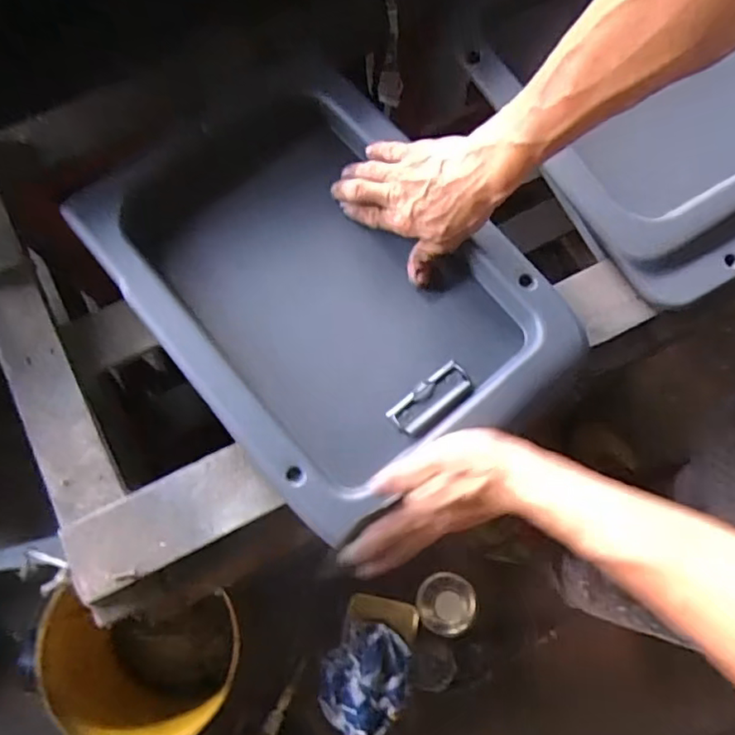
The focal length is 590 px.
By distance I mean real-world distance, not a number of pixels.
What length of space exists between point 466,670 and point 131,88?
101.4 cm

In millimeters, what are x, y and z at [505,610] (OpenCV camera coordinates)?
(241, 425, 1037)

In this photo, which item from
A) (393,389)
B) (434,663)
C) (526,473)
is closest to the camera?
(526,473)

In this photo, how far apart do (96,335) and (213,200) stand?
39.2cm

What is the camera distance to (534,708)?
1032mm

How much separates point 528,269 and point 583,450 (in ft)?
2.385

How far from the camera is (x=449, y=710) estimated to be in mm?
1030

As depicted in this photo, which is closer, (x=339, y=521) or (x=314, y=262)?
(x=339, y=521)

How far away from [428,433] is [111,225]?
0.334 meters

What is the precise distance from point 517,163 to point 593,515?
0.797 ft

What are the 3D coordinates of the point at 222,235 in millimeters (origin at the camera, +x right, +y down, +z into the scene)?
(-133, -121, 543)

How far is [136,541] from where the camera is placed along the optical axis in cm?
48.5

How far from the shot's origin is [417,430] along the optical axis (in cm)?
49.8

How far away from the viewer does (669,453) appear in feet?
3.649

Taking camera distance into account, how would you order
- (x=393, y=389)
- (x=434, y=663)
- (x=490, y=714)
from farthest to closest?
(x=490, y=714) → (x=434, y=663) → (x=393, y=389)

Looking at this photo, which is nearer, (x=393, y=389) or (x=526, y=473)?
(x=526, y=473)

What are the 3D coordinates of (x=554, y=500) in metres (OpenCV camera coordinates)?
(0.114, 0.080, 0.359)

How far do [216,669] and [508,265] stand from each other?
0.822 m

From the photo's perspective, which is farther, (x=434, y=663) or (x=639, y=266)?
(x=434, y=663)

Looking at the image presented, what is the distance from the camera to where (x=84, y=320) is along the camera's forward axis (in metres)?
0.845

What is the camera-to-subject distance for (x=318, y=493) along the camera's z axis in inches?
18.45

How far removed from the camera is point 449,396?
0.506 m

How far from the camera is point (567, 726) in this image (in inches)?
40.54
